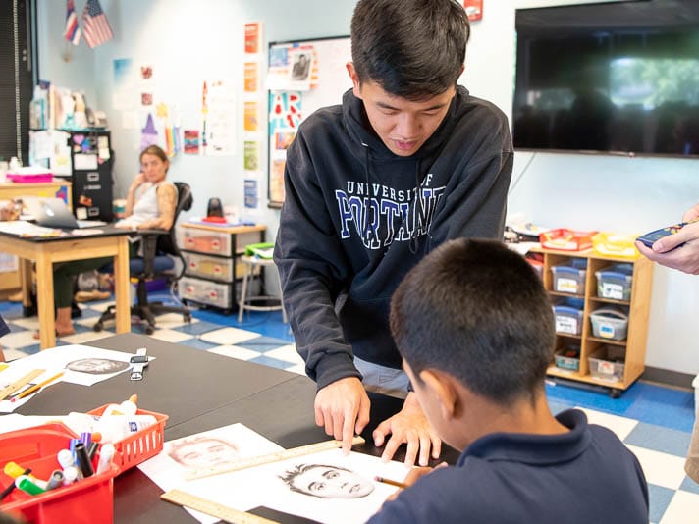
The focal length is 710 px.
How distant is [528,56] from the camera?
150 inches

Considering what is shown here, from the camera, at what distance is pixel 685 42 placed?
337 cm

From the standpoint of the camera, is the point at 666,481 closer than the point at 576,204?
Yes

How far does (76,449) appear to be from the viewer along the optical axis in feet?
3.19

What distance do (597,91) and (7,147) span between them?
5053 mm

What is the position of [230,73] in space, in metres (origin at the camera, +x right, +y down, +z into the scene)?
(-0.93, -1.47, 5.46)

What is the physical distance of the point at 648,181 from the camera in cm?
368

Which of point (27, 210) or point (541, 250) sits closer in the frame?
point (541, 250)

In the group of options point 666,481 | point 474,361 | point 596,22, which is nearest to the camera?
point 474,361

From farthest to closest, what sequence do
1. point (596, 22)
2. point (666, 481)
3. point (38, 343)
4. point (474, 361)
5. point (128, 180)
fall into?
point (128, 180)
point (38, 343)
point (596, 22)
point (666, 481)
point (474, 361)

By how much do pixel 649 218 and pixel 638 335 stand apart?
61 cm

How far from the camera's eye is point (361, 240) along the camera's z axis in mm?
1477

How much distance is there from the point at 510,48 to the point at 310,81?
1.49 metres

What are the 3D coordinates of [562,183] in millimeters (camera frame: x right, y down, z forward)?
(1179, -433, 3938)

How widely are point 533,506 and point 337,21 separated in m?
4.43

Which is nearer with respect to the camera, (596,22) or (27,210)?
(596,22)

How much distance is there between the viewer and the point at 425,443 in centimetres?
119

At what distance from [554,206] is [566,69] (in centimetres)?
75

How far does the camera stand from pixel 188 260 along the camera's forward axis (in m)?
5.36

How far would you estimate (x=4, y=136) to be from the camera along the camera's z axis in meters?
6.21

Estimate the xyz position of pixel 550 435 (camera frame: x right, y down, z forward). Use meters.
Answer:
(0.22, 0.19, 0.78)

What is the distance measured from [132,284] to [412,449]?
14.3 feet

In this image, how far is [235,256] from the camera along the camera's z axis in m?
5.11
